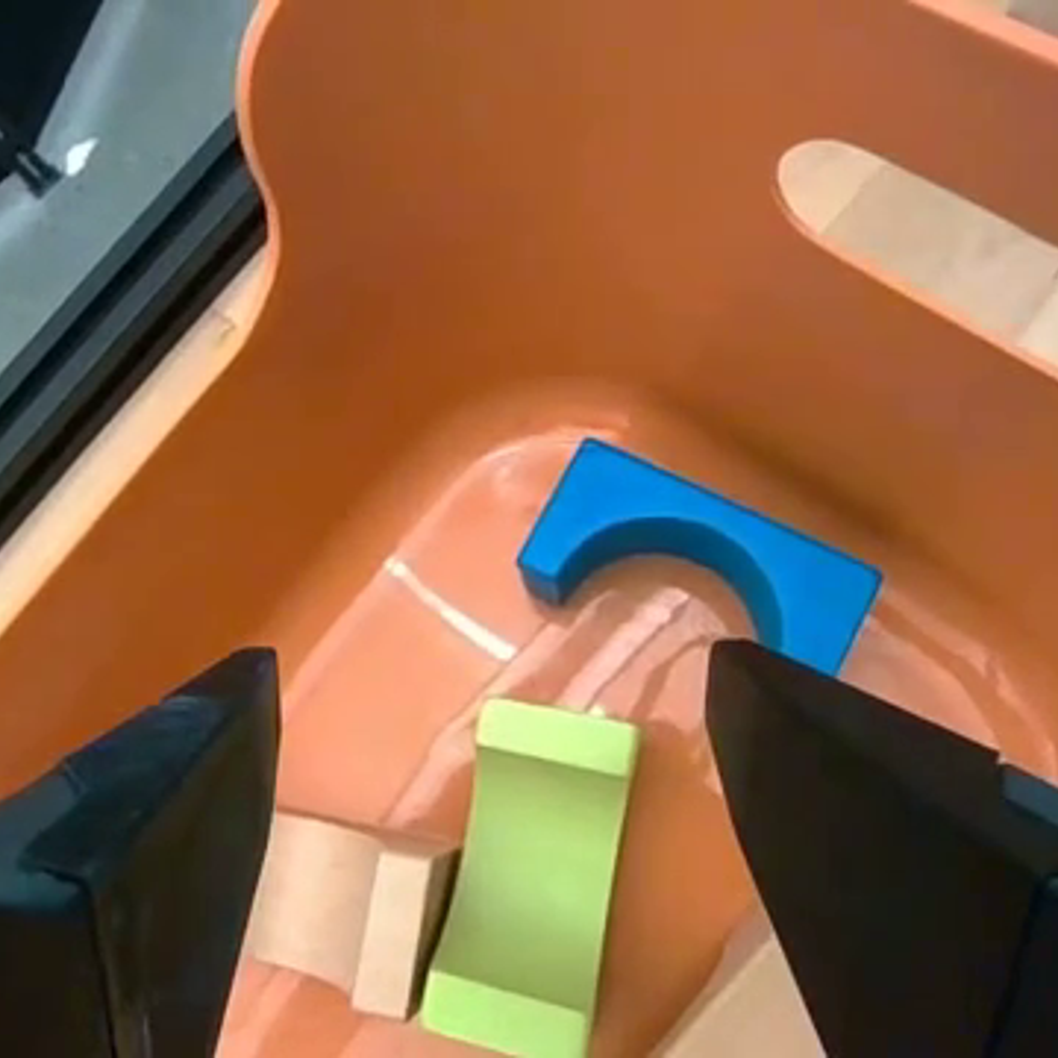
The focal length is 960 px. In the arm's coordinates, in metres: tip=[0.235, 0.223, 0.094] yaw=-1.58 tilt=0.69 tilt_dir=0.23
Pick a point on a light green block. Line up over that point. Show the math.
Light green block: pixel (506, 1000)
Spot straight below the gripper: (527, 754)
Error right in the picture ~ -0.006 m
Error up in the picture ~ -0.041 m
Picture right, in the arm's axes = (cos(yaw), sin(yaw)) = (cos(-1.58), sin(-1.58)) = (-0.009, -1.000)
Picture up, in the arm's axes = (-sin(yaw), cos(yaw)) = (1.000, -0.009)
Move = error right * picture right + error up * picture up = -0.006 * (-0.009, -1.000) + (-0.041) * (1.000, -0.009) = (-0.041, 0.006) m
Target = tip + move = (0.235, 0.223) + (-0.041, 0.006) = (0.194, 0.229) m
Distance to move = sqrt((-0.041)**2 + 0.006**2) = 0.041 m
Already lined up (within 0.02 m)? 0.041 >= 0.02, so no
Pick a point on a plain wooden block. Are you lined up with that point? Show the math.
Plain wooden block: pixel (357, 883)
Spot straight below the gripper: (527, 754)
Error right in the picture ~ -0.034 m
Error up in the picture ~ -0.022 m
Picture right, in the arm's axes = (cos(yaw), sin(yaw)) = (cos(-1.58), sin(-1.58)) = (-0.009, -1.000)
Picture up, in the arm's axes = (-sin(yaw), cos(yaw)) = (1.000, -0.009)
Move = error right * picture right + error up * picture up = -0.034 * (-0.009, -1.000) + (-0.022) * (1.000, -0.009) = (-0.022, 0.034) m
Target = tip + move = (0.235, 0.223) + (-0.022, 0.034) = (0.213, 0.257) m
Distance to move = sqrt((-0.022)**2 + 0.034**2) = 0.040 m
Lined up (within 0.02 m)? 0.040 >= 0.02, so no
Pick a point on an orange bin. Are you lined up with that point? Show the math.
Orange bin: pixel (548, 274)
Spot straight below the gripper: (527, 754)
Error right in the picture ~ 0.008 m
Error up in the picture ~ 0.083 m
Picture right, in the arm's axes = (cos(yaw), sin(yaw)) = (cos(-1.58), sin(-1.58)) = (-0.009, -1.000)
Picture up, in the arm's axes = (-sin(yaw), cos(yaw)) = (1.000, -0.009)
Move = error right * picture right + error up * picture up = 0.008 * (-0.009, -1.000) + 0.083 * (1.000, -0.009) = (0.083, -0.009) m
Target = tip + move = (0.235, 0.223) + (0.083, -0.009) = (0.318, 0.214) m
Distance to move = sqrt(0.083**2 + (-0.009)**2) = 0.083 m
Lined up (within 0.02 m)? 0.083 >= 0.02, so no
